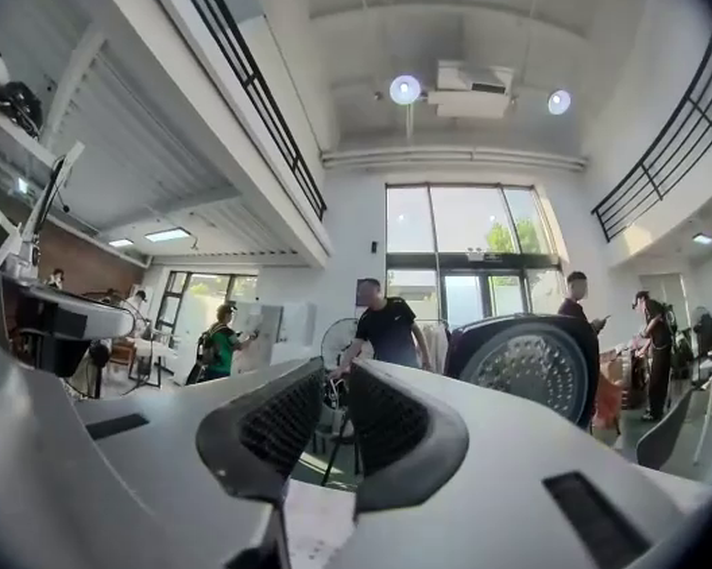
[request] Where along the depth axis is point (238, 248), counting from the camera?
[reply] 12 feet
[request] Tell me the distance from the viewpoint to point (317, 333).
[reply] 10 feet
[request] For the log: distance between point (238, 248) and point (402, 285)?
[reply] 10 feet
[request] How far away does point (358, 290) sit from the point where this was shot?
[reply] 11 feet
[request] Please report the distance between the lens and point (402, 285).
[reply] 11 feet
[request] Please tell me the depth of point (209, 264) as seen from the camera.
[reply] 13 feet
